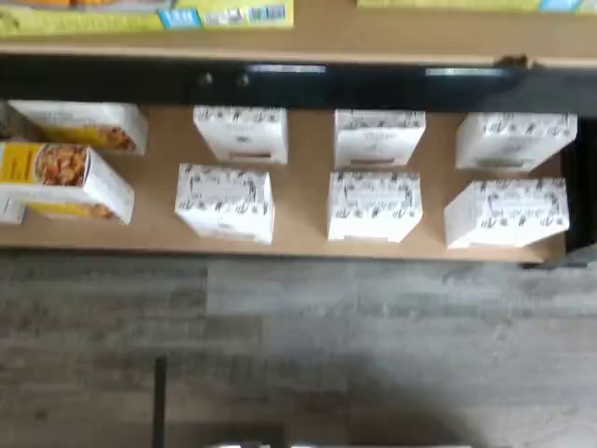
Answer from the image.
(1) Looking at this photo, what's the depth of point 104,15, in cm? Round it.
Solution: Point 104,15 sits about 27 cm away.
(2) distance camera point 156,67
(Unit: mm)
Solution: Its depth is about 301 mm.
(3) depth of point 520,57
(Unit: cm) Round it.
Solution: Its depth is about 29 cm.
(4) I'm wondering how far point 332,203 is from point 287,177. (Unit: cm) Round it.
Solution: Roughly 21 cm in a straight line.
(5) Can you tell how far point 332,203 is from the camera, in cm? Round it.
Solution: Point 332,203 sits about 75 cm away.
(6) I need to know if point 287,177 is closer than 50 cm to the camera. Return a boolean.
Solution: false
